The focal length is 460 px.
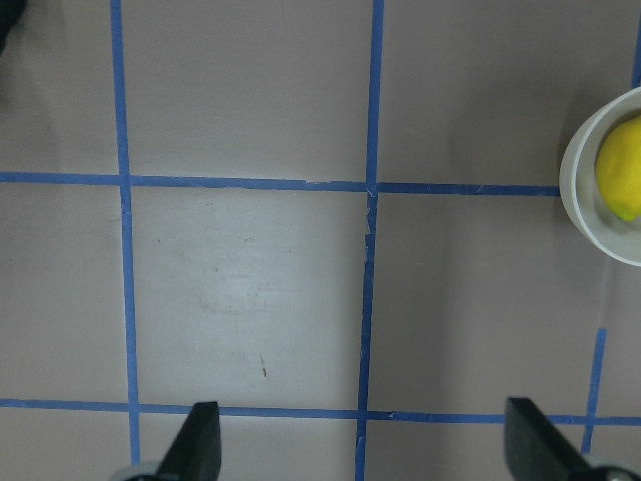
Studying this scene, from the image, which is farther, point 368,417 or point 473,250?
point 368,417

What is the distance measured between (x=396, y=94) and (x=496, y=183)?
12.9 cm

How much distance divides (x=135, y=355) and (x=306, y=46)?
352mm

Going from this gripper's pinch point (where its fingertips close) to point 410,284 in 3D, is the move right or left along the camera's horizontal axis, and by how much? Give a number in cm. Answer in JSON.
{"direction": "right", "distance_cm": 7.5}

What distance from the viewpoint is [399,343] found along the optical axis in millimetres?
478

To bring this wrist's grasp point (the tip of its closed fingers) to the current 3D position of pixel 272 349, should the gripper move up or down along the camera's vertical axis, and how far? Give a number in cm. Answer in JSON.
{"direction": "down", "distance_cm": 5.3}

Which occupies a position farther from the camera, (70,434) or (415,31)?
(70,434)

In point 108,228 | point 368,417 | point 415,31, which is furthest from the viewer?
point 368,417

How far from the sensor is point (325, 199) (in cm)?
45.4

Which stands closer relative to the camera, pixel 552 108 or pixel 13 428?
pixel 552 108

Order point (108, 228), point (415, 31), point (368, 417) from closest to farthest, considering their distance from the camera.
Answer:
point (415, 31)
point (108, 228)
point (368, 417)

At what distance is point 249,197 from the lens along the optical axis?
454mm

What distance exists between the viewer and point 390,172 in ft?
1.47

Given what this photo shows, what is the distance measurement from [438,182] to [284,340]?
0.22 m

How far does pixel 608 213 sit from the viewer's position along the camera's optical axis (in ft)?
1.49

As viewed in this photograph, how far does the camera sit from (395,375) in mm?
484

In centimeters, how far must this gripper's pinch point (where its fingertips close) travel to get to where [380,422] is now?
36.1

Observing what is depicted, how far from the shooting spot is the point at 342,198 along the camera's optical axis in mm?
453

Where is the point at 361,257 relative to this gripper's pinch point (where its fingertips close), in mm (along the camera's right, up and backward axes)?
(25, 43, -303)

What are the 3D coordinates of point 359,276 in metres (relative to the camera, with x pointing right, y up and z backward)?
(0.036, -0.034, -0.466)

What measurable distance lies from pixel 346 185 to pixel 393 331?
0.16 m

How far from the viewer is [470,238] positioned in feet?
1.51

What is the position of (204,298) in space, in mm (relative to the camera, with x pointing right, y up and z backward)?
(-120, -57, -472)

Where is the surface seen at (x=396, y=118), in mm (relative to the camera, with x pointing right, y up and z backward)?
(69, 117, -440)

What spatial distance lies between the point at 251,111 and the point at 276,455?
35.9cm

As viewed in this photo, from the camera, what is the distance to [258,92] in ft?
1.43

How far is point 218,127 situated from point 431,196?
8.45 inches
